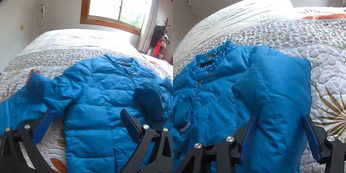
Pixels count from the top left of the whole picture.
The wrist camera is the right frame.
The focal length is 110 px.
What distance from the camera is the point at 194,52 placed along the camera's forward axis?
469 mm

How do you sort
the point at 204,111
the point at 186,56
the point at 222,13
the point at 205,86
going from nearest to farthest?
the point at 204,111
the point at 205,86
the point at 186,56
the point at 222,13

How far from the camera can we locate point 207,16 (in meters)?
1.421

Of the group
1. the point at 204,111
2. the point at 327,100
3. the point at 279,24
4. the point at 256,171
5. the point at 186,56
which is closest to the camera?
the point at 256,171

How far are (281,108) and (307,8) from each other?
1217 mm

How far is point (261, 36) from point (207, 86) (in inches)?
7.77

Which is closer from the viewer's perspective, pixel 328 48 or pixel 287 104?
pixel 287 104

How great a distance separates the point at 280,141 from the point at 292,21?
1.119ft

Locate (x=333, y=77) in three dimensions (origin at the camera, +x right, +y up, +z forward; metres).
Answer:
(0.129, 0.016, 0.169)

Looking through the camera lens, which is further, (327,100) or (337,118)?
(327,100)

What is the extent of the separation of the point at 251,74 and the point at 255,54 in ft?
0.297

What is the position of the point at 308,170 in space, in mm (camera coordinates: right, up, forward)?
(61, -116, 113)

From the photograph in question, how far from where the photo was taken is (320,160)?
0.184 ft

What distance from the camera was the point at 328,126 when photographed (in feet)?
0.431

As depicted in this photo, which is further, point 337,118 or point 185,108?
point 185,108

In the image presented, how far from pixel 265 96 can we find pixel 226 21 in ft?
1.954

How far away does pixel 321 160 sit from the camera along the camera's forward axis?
0.056m

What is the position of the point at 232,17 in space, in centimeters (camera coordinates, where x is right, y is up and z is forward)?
(-16.3, 37.6, 53.7)

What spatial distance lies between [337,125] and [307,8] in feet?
4.033

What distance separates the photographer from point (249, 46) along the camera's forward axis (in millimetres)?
274

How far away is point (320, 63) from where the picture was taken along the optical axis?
19.6cm

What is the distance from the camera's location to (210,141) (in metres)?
0.161

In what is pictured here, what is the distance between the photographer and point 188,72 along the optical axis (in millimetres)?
328
